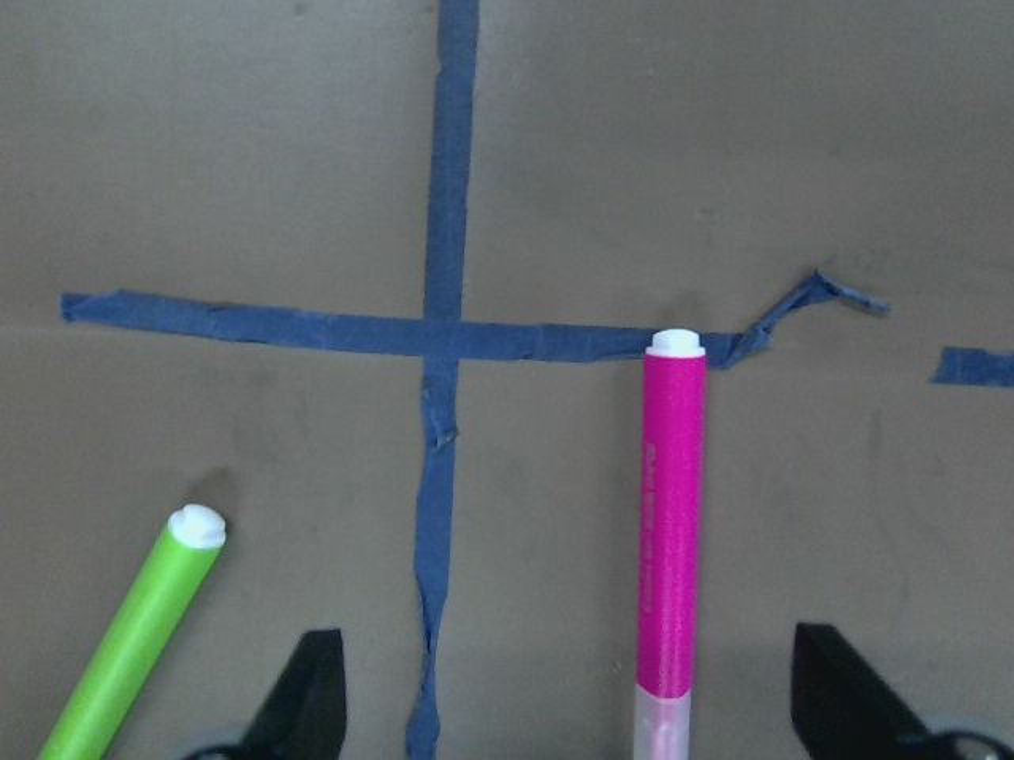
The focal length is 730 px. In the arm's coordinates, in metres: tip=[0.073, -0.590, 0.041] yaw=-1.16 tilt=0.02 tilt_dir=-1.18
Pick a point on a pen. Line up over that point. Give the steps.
Pen: at (674, 357)
Going straight down, the gripper lands at: (551, 573)
Offset right in the picture ≈ 0.031 m
Offset up in the picture ≈ 0.062 m
Picture right, in the arm's axes = (cos(yaw), sin(yaw)) = (cos(-1.16), sin(-1.16)) = (0.399, -0.917)
Picture up, in the arm's axes = (-sin(yaw), cos(yaw)) = (0.917, 0.399)
Move = offset right * picture right + offset up * picture up = 0.031 * (0.399, -0.917) + 0.062 * (0.917, 0.399) = (0.069, -0.004) m
New position = tip + move = (0.073, -0.590) + (0.069, -0.004) = (0.142, -0.594) m
Length of the move = sqrt(0.069^2 + (-0.004)^2) = 0.069 m
Lined up already (within 0.02 m)? 0.069 >= 0.02, so no
